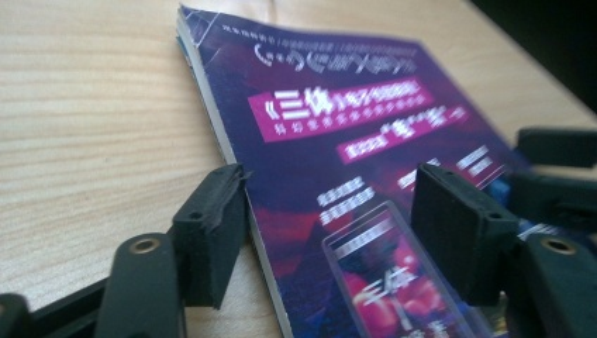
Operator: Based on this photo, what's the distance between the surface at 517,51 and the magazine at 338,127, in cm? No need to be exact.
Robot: Best guess: 31 centimetres.
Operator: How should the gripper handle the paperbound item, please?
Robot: Grip it gently, without bending the pages.
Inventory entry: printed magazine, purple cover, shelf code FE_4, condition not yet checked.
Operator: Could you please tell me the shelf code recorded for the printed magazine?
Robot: The recorded shelf code is FE_4.
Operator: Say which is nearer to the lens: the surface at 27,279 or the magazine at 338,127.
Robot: The surface at 27,279 is in front.
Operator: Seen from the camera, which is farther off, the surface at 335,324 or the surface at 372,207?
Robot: The surface at 372,207 is the more distant one.
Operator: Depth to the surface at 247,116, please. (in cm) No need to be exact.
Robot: Looks like 13 centimetres.
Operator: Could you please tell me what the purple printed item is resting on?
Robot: It is lying on a light wooden surface.
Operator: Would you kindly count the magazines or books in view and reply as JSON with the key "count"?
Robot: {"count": 1}
